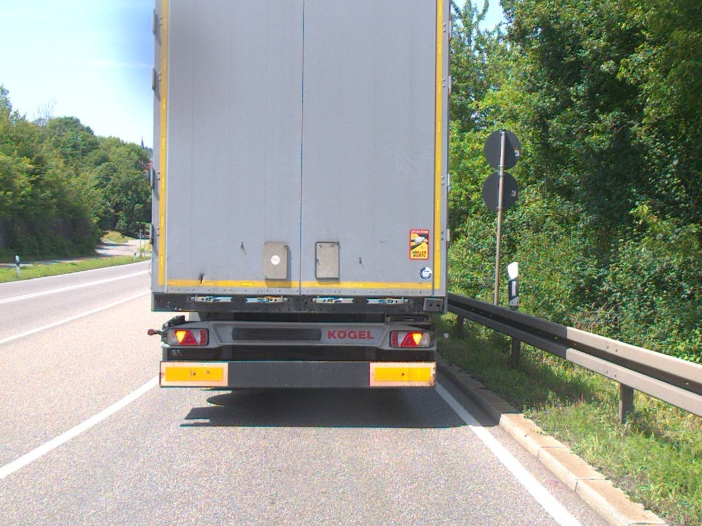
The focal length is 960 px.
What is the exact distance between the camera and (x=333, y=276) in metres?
8.44

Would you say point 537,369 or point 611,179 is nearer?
point 537,369

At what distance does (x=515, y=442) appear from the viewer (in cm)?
772

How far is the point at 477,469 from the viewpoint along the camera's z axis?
6847 millimetres

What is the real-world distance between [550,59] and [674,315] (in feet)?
16.2

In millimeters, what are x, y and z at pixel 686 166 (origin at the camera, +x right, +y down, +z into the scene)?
(4873, -1332, 13993)

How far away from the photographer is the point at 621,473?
20.5ft

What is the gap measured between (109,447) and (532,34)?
11.1m

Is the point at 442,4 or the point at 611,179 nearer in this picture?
the point at 442,4

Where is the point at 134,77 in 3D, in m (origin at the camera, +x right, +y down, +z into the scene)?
(-1.81, -1.49, 8.02)

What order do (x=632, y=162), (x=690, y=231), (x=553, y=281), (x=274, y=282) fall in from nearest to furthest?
(x=274, y=282), (x=690, y=231), (x=632, y=162), (x=553, y=281)

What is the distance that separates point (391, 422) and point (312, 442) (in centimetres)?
116

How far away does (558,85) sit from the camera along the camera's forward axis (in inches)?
665

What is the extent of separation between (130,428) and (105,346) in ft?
22.9

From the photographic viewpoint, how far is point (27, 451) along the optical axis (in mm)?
7205

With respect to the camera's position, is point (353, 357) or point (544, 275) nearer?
point (353, 357)

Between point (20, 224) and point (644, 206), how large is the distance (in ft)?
233

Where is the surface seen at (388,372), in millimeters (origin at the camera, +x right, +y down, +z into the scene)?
(320, 902, 8284)

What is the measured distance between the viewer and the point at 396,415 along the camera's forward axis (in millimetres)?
8801

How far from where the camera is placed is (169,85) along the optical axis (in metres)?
8.12

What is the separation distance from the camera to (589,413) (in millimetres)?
7846

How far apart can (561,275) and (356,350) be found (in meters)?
9.74

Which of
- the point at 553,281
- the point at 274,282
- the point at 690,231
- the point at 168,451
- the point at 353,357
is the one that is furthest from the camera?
the point at 553,281
